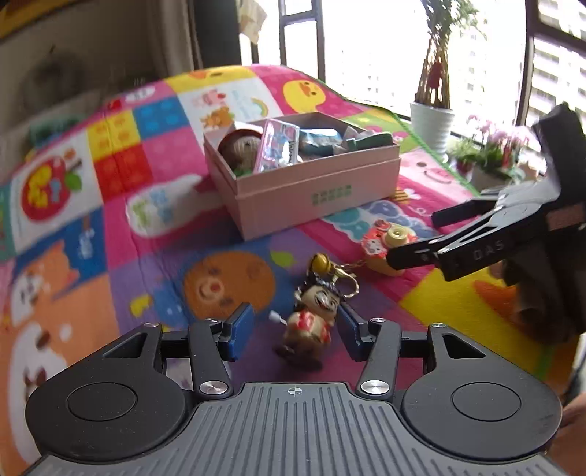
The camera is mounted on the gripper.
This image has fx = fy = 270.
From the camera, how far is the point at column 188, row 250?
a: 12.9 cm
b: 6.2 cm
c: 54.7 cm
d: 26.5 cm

d

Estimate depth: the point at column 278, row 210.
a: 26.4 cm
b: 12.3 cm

a

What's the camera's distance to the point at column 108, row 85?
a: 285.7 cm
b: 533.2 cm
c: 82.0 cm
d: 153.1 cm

c

